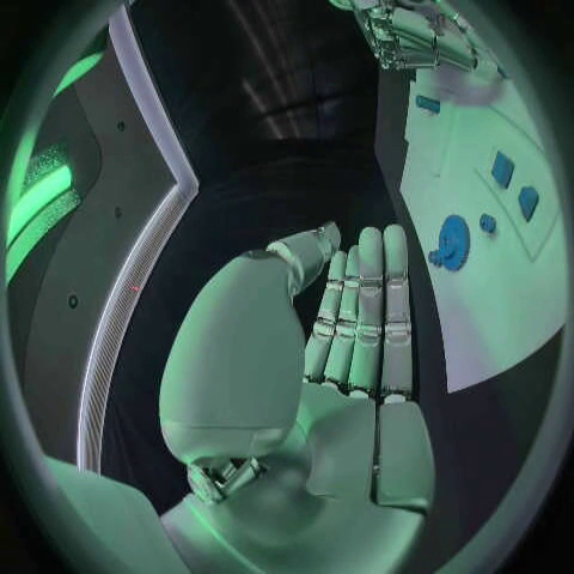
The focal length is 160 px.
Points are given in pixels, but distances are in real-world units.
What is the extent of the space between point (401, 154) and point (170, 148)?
79.85 inches

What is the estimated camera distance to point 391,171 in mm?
421

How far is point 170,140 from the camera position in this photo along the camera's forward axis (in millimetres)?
1215

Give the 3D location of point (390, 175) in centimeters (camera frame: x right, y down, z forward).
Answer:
(34.7, -30.9, 44.2)

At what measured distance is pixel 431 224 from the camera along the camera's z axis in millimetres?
209

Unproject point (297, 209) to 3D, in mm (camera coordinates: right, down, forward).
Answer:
(33, -260, 650)

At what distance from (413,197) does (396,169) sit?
0.169 metres

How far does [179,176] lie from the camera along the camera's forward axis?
1.259 m

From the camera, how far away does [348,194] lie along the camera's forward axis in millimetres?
606

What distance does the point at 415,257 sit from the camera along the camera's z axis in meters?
0.296

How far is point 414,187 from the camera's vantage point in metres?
0.260

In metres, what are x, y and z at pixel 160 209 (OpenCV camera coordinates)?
(-1.117, -0.539, 1.086)

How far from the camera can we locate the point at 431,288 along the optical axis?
0.227 meters

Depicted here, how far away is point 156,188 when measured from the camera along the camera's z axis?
109.0cm

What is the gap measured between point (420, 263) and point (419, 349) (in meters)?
0.142
